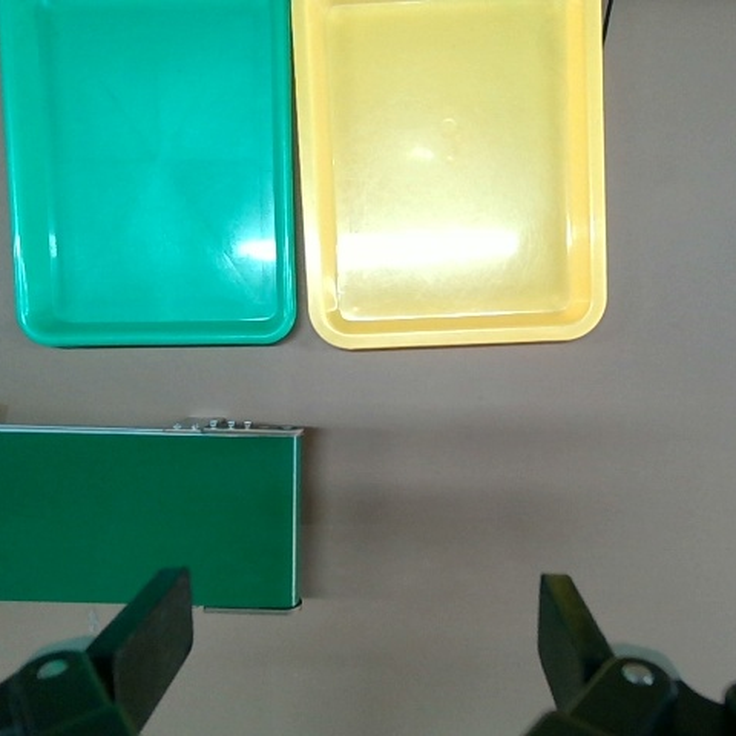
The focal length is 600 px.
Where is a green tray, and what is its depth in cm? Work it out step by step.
Position in the image: (149, 106)
Edge pixels: (10, 174), (292, 168)
Span in pixels = √((292 − 10)² + (174 − 168)²) = 282 px
Physical span ≈ 25.0 cm
Depth = focal length × physical span ÷ span in pixels = 600 × 25.0 ÷ 282 = 53.2 cm
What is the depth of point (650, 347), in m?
0.554
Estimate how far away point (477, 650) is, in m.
0.577
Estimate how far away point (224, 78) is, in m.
0.536
